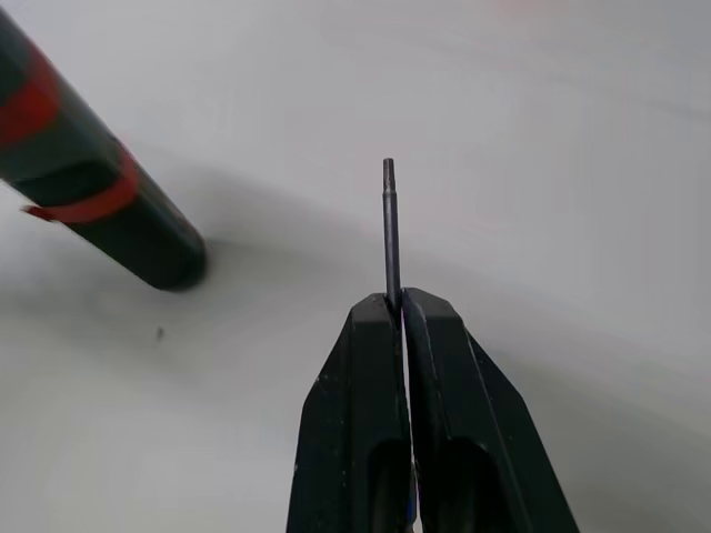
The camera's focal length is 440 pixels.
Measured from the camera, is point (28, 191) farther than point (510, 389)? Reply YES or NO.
YES.
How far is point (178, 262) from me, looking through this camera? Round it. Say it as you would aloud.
Twenty centimetres.
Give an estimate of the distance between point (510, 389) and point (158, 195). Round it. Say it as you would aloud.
Seventeen centimetres.
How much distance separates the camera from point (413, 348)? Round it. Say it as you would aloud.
Seven centimetres.
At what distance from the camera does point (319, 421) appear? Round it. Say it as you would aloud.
Six centimetres.
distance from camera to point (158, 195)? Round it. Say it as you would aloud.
Nineteen centimetres.
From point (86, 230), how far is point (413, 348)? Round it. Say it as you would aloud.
Fifteen centimetres.
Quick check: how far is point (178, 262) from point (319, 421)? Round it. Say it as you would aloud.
Sixteen centimetres.
